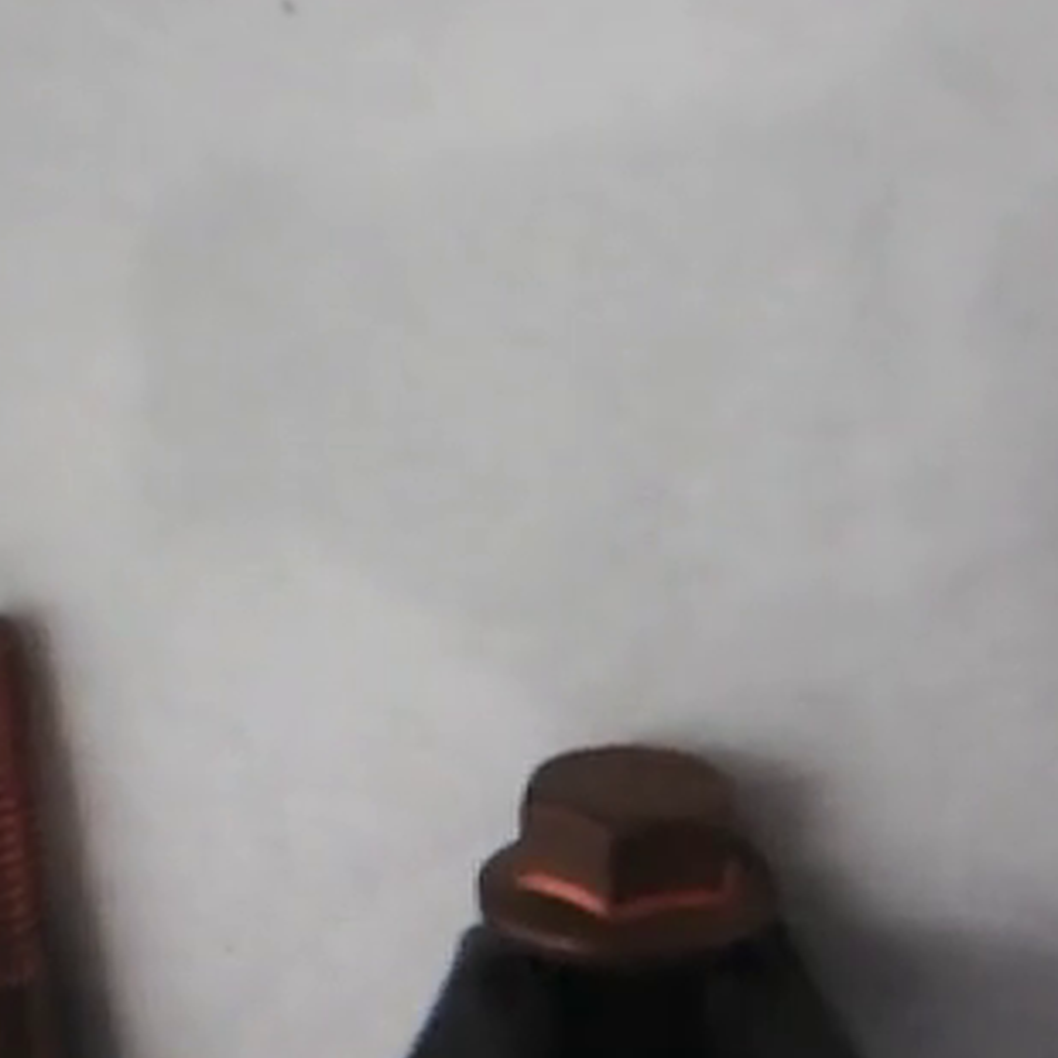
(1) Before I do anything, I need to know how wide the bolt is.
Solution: roughly 0.7in
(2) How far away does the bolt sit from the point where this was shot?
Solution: It's roughly 4.0in from the lens.
